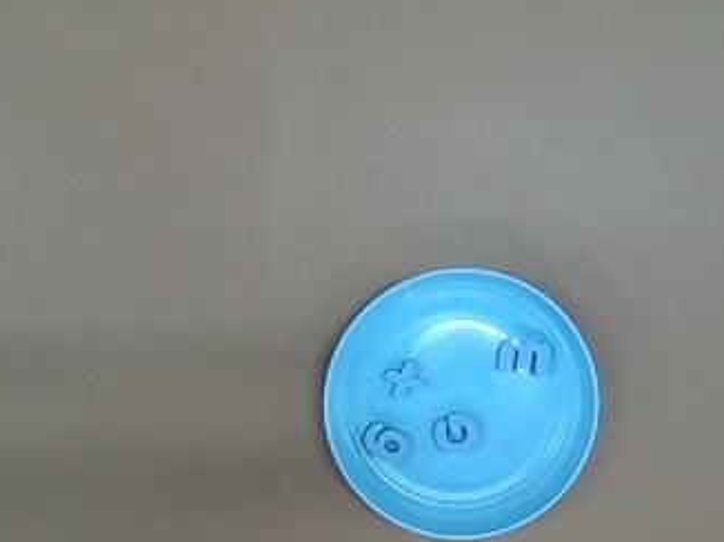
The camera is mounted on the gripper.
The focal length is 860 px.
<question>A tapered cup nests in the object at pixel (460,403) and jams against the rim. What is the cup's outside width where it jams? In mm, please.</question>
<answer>~186 millimeters</answer>
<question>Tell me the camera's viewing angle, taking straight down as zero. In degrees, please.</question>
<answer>~3°</answer>
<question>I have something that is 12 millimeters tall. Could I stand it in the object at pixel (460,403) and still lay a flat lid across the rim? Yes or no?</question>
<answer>yes</answer>
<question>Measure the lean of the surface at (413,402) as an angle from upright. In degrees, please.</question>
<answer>~89°</answer>
